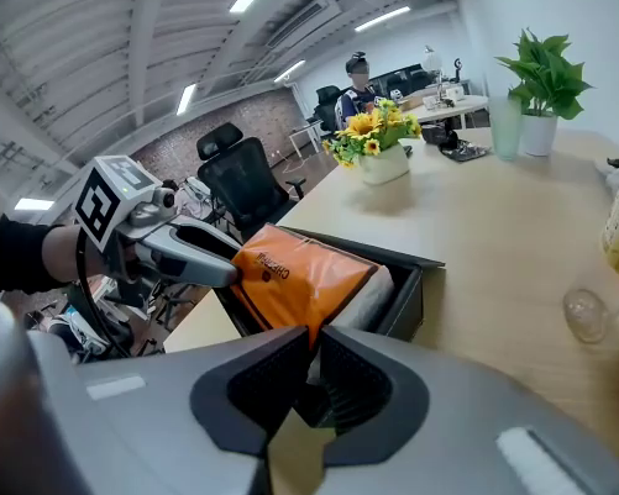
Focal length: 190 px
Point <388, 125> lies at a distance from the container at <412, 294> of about 14.6 inches.
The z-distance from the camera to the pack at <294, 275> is 5.3 inches.
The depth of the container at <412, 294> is 4.7 inches.
